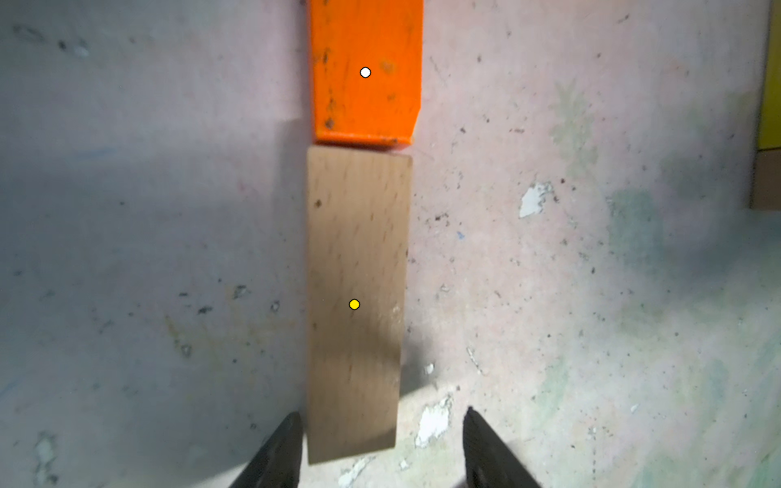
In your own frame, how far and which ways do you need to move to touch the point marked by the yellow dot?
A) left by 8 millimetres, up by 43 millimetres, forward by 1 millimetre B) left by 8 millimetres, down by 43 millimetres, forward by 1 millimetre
A
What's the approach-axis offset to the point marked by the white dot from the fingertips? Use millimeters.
17 millimetres
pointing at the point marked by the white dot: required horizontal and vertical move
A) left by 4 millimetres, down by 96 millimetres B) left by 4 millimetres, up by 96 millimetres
B
